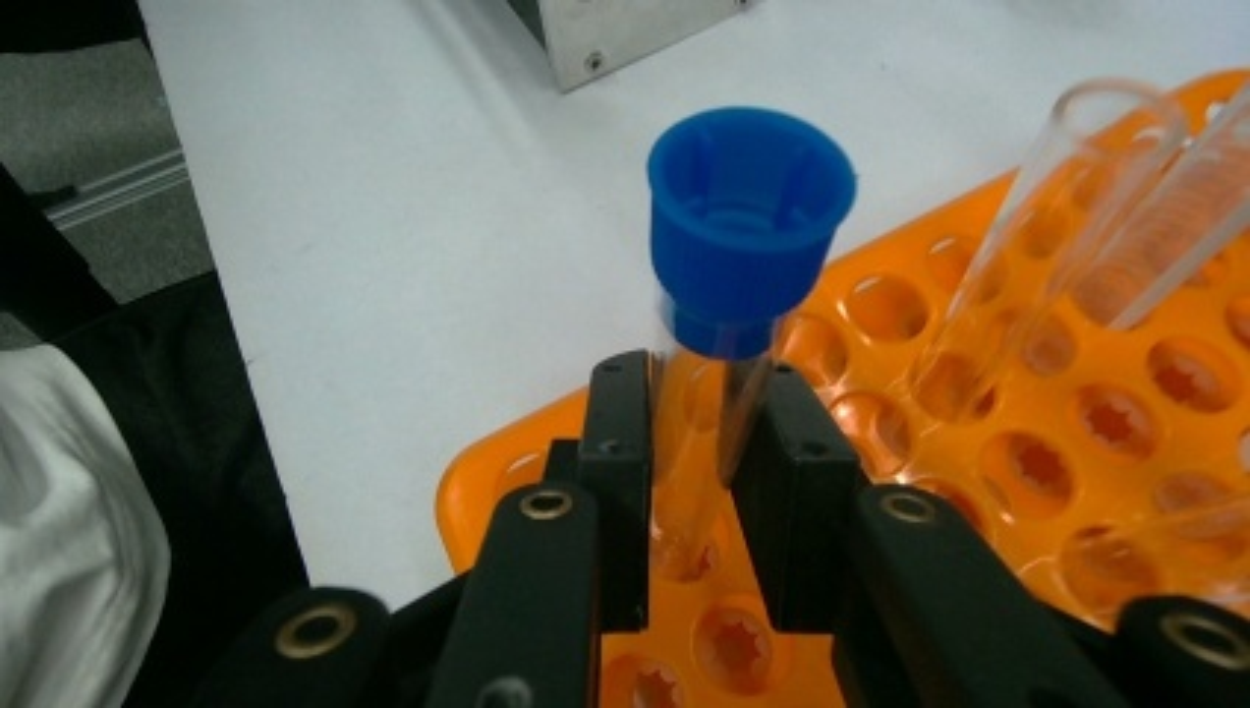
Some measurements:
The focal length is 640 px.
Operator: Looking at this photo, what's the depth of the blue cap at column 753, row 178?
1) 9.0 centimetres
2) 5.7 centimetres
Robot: 2
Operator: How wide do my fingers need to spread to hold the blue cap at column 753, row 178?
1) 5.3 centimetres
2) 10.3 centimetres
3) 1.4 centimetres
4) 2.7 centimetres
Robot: 3
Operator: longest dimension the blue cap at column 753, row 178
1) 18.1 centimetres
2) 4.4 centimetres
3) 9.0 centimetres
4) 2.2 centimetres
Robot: 4
